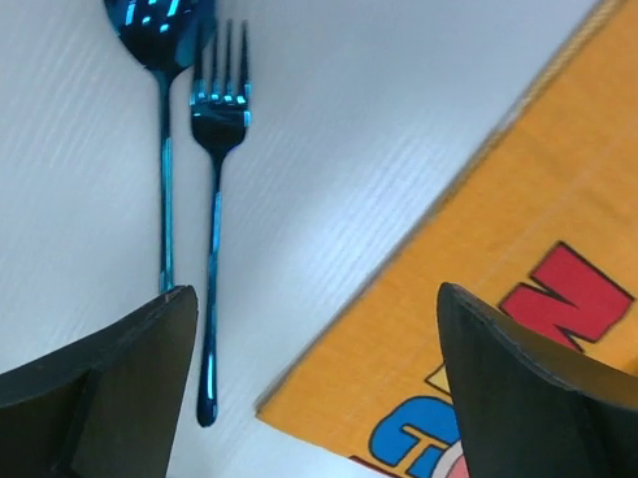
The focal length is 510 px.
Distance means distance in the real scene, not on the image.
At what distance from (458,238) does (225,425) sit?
0.541ft

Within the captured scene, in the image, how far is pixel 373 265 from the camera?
0.823ft

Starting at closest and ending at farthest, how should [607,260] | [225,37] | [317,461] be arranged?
[225,37] < [607,260] < [317,461]

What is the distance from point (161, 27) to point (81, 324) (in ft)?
0.482

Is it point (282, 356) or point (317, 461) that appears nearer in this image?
point (282, 356)

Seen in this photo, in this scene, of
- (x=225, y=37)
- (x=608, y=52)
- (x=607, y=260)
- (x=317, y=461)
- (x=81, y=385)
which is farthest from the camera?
(x=317, y=461)

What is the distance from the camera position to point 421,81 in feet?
0.697

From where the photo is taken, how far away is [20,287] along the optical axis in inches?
9.09

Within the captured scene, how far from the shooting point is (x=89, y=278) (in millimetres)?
234

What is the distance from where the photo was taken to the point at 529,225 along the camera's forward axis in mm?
251

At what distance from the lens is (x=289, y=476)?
313 mm

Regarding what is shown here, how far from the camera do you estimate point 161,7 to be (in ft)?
0.558

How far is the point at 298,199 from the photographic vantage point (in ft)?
0.753

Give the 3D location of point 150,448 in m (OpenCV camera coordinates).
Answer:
(-0.036, 0.045, 0.109)

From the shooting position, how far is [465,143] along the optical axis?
0.747 feet

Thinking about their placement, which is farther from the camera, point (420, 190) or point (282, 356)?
point (282, 356)

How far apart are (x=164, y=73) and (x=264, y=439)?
0.210 metres

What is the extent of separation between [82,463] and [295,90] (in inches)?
6.43

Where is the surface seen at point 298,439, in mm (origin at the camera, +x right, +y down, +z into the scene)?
(-12, 118, 300)

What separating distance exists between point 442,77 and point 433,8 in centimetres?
2.8

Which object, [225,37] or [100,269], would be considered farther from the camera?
[100,269]

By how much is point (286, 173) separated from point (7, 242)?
12.7 cm

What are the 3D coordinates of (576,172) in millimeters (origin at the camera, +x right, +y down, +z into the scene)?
(122, -32, 241)
